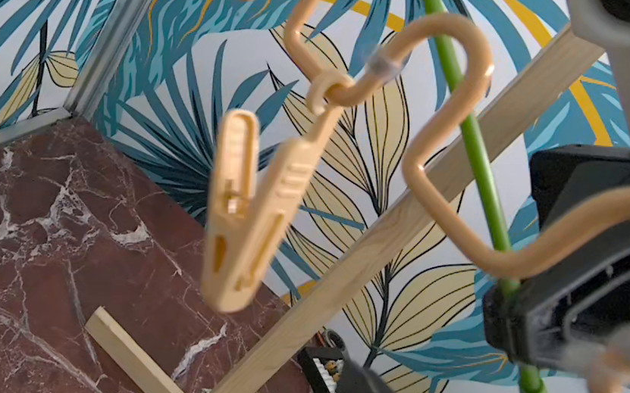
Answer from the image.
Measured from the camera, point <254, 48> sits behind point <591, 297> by 530 mm.
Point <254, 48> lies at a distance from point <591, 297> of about 595 mm.
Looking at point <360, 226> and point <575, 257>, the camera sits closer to point <575, 257>.
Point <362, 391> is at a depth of 99 mm.
